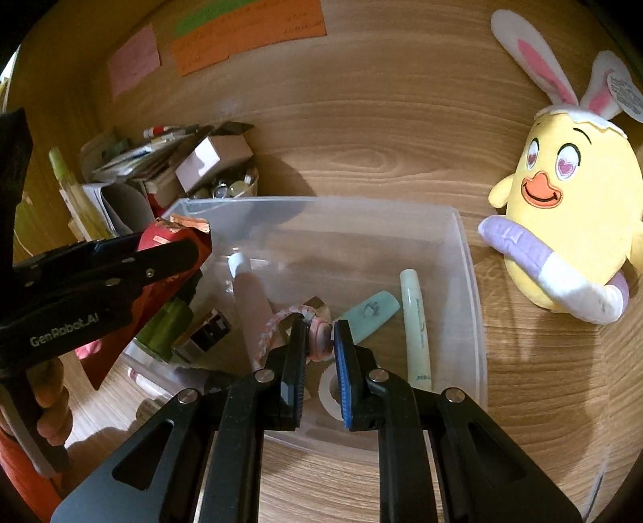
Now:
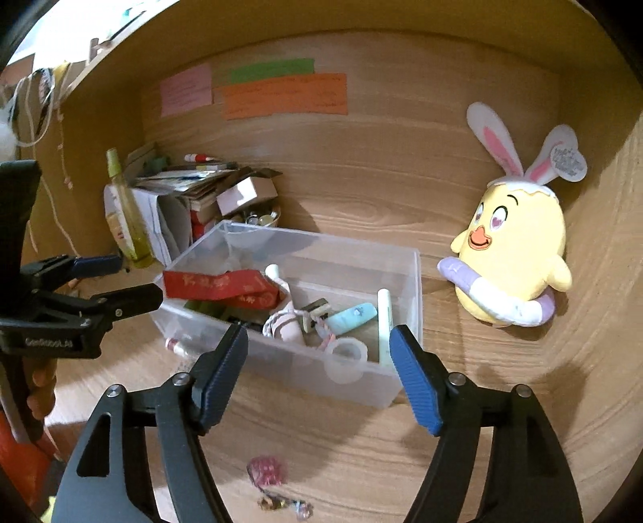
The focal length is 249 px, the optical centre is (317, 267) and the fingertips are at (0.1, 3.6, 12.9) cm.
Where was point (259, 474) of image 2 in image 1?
out of view
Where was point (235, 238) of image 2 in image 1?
[199, 220]
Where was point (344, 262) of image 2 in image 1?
[348, 230]
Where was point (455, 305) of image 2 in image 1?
[503, 282]
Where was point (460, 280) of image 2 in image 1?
[523, 255]
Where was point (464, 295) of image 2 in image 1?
[522, 274]
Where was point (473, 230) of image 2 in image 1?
[527, 177]
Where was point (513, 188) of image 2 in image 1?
[579, 119]
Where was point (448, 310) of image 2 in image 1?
[493, 291]
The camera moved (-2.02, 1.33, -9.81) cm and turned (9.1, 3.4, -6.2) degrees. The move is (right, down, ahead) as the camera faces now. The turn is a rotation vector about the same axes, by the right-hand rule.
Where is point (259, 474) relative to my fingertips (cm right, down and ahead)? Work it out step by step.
Same point in image 1: out of view, so can't triangulate
Depth ~ 14.3 cm
Right of the camera ~ -4.6 cm
Down from the camera ~ 16.5 cm
From the fingertips = (right, down, depth) - fingertips = (-4.6, 16.5, 14.3) - (0.1, 3.6, 12.9) = (-4.7, 12.9, 1.4) cm
Between the fingers? no
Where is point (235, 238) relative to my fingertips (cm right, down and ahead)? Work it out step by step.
Same point in image 1: (199, 220)
Lens distortion: too large to triangulate
Depth ~ 33.2 cm
Right of the camera ~ -11.4 cm
Down from the camera ~ -3.9 cm
From the fingertips = (right, down, depth) - fingertips = (-11.4, -3.9, 33.2) - (0.1, 3.6, 12.9) = (-11.5, -7.5, 20.3) cm
Between the fingers? no
